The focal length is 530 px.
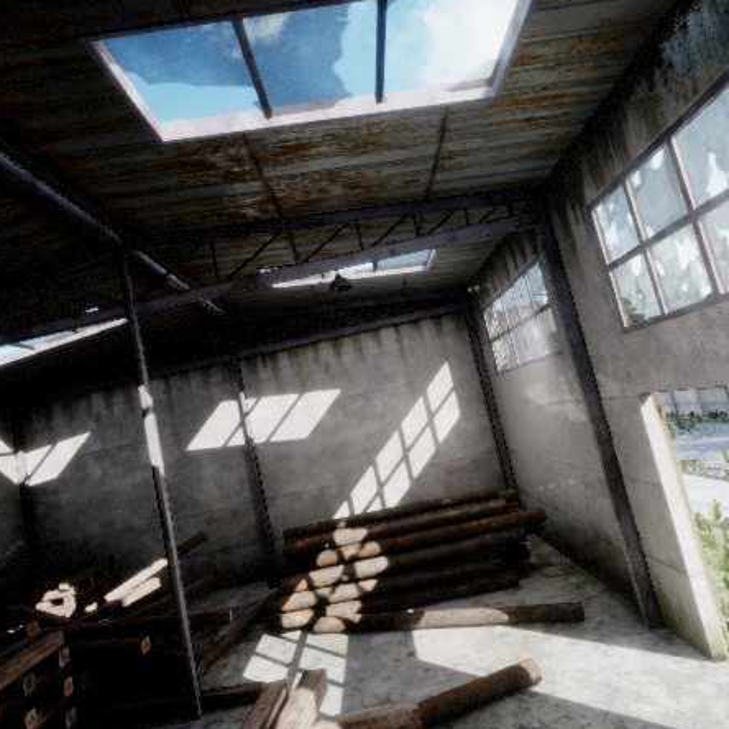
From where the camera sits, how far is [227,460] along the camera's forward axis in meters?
17.3

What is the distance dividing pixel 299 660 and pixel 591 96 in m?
10.9

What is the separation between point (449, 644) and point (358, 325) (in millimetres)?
10097

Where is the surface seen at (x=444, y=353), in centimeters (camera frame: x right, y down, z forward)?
(258, -36, 1754)

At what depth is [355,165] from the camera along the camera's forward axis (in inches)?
321

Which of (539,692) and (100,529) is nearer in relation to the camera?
(539,692)

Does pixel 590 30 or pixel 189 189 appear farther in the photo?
pixel 189 189

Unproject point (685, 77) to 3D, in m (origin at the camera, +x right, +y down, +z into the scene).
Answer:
(3.35, -3.01, 5.67)

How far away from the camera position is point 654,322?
7415 millimetres

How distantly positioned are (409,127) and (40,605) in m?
15.2

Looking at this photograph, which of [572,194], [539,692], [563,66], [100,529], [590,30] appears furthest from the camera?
[100,529]

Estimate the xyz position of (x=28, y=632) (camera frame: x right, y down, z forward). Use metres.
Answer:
(-6.10, 4.86, 9.26)

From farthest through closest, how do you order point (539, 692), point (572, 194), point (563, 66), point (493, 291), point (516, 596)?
point (493, 291) > point (516, 596) > point (572, 194) > point (539, 692) > point (563, 66)

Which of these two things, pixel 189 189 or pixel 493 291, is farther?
pixel 493 291

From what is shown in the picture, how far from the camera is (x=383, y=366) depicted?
57.5ft

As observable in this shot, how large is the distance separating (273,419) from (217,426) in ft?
6.22

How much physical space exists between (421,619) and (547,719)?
3.82 m

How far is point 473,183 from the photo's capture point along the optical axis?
941cm

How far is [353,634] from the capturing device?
36.9 feet

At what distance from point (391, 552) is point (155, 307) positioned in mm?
7837

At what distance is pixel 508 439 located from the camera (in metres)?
16.6

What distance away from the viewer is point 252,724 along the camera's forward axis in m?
4.85

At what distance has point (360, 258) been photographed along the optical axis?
9.79 meters
